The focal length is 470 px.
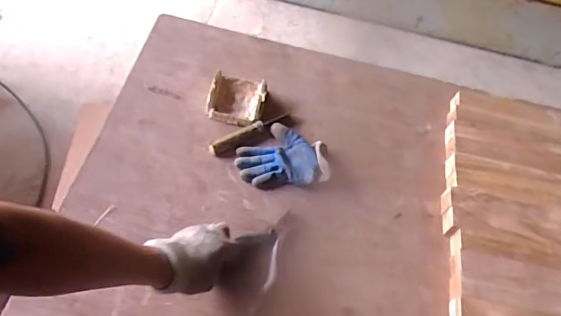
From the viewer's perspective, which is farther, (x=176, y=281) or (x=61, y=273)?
(x=176, y=281)

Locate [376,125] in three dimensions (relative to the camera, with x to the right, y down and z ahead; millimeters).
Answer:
(206, -70, 1018)

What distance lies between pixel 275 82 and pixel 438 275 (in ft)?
1.66

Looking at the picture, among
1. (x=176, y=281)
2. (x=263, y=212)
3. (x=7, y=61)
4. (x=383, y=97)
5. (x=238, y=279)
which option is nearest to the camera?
(x=176, y=281)

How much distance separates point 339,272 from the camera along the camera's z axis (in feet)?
2.63

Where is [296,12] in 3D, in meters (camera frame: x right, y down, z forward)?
(0.072, -0.666, 2.167)

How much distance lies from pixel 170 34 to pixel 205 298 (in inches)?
23.06

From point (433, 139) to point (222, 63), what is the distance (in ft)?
1.58

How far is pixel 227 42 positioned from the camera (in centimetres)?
105.0

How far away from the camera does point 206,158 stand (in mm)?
891

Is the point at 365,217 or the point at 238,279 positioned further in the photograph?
the point at 365,217

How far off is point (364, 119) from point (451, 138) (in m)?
0.18

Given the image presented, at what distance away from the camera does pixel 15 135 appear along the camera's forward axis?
185.7cm

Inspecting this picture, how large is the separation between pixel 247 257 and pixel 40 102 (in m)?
1.36

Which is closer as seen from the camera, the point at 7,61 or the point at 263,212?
the point at 263,212

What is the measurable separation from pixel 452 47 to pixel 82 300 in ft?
6.45

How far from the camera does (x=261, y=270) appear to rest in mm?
782

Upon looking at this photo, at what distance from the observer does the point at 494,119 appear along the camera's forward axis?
1003 mm

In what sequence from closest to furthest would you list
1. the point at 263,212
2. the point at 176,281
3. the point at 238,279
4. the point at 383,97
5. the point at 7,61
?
the point at 176,281
the point at 238,279
the point at 263,212
the point at 383,97
the point at 7,61

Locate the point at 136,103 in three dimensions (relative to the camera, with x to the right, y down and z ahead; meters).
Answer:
(-0.288, -0.109, 0.953)

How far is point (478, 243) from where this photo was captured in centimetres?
83.1

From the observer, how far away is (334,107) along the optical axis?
40.40 inches

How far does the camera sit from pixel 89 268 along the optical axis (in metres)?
0.53
